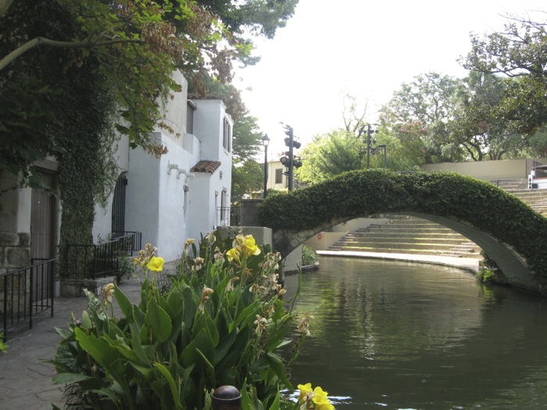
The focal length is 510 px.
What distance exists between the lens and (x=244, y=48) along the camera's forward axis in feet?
23.8

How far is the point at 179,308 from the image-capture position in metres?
2.76

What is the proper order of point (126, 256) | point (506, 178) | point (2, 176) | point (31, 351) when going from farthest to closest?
point (506, 178)
point (126, 256)
point (2, 176)
point (31, 351)

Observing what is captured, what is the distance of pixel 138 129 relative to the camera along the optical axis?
7.96 m

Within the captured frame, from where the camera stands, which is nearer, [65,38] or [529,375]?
[529,375]

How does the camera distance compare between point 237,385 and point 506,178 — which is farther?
point 506,178

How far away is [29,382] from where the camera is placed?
14.1 feet

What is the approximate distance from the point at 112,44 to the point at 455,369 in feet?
21.0

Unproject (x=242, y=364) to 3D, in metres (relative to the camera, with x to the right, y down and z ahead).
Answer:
(-0.17, 0.86, 2.78)

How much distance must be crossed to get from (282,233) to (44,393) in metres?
10.1

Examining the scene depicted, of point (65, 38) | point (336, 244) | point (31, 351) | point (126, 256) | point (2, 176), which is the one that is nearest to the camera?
point (31, 351)

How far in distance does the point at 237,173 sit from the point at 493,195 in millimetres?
20410

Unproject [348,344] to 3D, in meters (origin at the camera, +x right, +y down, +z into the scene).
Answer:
(1.20, 2.25, 8.26)

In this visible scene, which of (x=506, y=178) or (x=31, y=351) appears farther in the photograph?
(x=506, y=178)

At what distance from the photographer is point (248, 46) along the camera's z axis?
23.9 ft

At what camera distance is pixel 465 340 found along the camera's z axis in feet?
29.1

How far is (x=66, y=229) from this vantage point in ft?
29.5

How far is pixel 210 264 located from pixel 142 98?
15.5 feet

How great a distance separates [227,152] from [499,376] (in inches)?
627

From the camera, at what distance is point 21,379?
4.38m

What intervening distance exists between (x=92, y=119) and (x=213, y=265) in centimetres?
696

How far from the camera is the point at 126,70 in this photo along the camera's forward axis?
781cm

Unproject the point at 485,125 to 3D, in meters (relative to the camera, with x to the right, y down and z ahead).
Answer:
(14.04, -5.27, 33.94)
